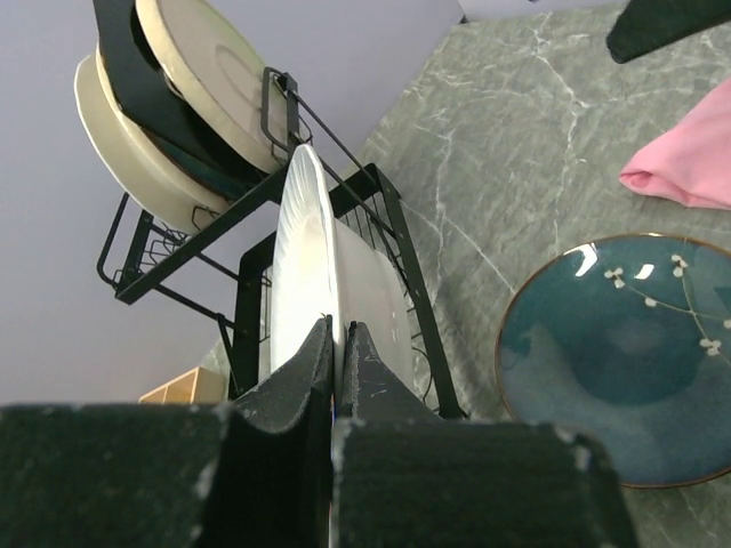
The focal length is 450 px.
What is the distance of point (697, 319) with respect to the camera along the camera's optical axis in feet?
1.157

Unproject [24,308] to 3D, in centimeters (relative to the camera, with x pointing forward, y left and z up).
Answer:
(63.0, 48.3, -4.5)

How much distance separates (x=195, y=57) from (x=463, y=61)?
541 mm

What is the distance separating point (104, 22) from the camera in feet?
1.176

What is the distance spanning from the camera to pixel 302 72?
735 millimetres

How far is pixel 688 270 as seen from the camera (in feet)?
1.201

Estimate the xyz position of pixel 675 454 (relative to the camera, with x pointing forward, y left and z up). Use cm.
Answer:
(31.3, -22.1, -12.6)

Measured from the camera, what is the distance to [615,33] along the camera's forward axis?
20.0cm

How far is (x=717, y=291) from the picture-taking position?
13.65 inches

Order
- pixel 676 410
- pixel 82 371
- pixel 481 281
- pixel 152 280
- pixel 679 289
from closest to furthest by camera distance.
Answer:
pixel 676 410
pixel 679 289
pixel 152 280
pixel 481 281
pixel 82 371

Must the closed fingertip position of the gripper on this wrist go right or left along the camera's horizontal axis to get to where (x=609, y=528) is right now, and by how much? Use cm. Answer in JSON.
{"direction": "right", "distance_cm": 2.3}

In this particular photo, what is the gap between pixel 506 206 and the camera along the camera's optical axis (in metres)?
0.548

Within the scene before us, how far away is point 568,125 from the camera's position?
55.1cm

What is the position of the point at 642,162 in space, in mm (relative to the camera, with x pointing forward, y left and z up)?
(427, -268, 110)

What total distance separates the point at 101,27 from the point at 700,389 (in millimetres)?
545

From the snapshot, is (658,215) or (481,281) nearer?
(658,215)

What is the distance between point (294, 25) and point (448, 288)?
1.610 feet

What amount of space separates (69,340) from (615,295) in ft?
2.411

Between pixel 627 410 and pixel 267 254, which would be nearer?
pixel 627 410

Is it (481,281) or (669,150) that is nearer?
(669,150)

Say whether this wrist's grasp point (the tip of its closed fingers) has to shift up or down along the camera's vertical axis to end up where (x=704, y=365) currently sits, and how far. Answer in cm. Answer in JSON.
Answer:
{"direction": "down", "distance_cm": 5.0}

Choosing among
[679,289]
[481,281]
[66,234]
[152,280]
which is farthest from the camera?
[66,234]

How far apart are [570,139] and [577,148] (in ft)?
0.065

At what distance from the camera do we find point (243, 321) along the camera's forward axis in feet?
2.184

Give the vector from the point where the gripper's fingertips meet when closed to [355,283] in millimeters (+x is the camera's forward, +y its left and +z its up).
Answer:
(3, -3, 15)

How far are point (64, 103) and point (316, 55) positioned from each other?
0.379 meters

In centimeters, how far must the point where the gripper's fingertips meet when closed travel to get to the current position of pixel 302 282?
9.7
